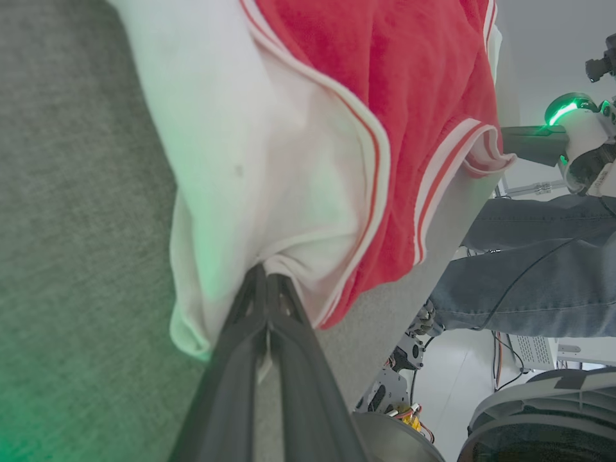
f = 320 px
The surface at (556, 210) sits 83 cm from the camera.
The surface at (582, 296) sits 61 cm from the camera.
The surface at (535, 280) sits 65 cm from the camera.
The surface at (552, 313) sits 64 cm from the camera.
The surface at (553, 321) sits 64 cm from the camera.
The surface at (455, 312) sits 75 cm from the camera.
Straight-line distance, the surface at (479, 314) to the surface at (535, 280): 13 cm.
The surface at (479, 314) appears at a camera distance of 72 cm.
